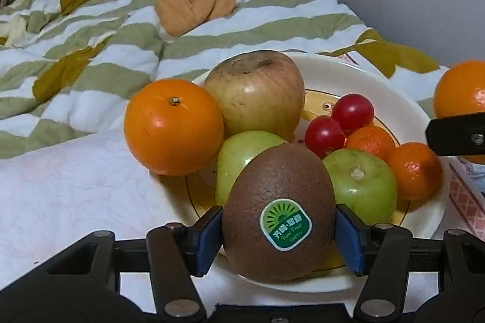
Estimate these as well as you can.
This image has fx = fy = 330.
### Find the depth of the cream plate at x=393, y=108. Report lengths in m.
The cream plate at x=393, y=108 sits about 0.259 m away.

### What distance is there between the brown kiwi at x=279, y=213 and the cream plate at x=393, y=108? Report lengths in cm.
Looks like 16.8 cm.

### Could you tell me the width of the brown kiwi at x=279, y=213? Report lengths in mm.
Roughly 47 mm.

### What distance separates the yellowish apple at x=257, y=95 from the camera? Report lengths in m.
Roughly 0.201 m from the viewpoint.

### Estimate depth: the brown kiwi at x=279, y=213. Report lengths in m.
Maybe 0.129 m.

